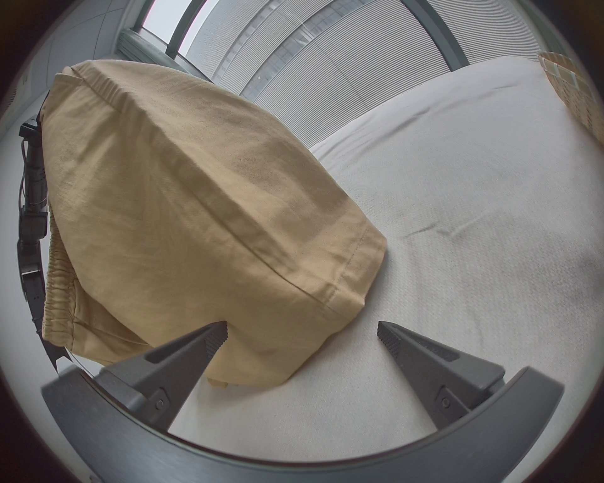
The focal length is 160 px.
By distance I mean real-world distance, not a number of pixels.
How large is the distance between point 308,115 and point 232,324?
52.25 inches

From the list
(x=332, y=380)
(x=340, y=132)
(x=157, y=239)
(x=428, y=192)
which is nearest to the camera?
(x=157, y=239)

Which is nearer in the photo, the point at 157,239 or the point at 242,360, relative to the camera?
the point at 157,239

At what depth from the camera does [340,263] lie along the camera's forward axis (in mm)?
89

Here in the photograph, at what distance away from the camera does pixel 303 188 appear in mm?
92

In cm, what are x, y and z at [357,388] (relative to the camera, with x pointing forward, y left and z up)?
(7.2, -3.3, -8.5)

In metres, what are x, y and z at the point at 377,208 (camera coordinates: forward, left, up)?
(0.163, -0.082, 0.036)

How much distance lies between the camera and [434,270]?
85 mm

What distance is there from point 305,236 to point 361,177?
0.640 feet

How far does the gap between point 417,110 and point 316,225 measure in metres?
0.427

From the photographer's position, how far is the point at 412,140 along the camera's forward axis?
19.8 cm

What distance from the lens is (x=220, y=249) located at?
0.217 ft

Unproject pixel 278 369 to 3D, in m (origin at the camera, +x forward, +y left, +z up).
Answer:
(0.099, 0.016, -0.093)

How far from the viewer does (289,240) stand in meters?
0.080

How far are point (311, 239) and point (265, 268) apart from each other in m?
0.030

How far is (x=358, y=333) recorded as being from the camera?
0.097 metres

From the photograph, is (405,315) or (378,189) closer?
(405,315)

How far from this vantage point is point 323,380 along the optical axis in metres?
0.088

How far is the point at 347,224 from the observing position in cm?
10.2

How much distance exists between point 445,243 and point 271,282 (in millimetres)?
114

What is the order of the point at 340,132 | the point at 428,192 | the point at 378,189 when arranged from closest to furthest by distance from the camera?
1. the point at 428,192
2. the point at 378,189
3. the point at 340,132

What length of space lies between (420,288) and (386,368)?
52 millimetres

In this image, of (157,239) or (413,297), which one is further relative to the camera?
(413,297)
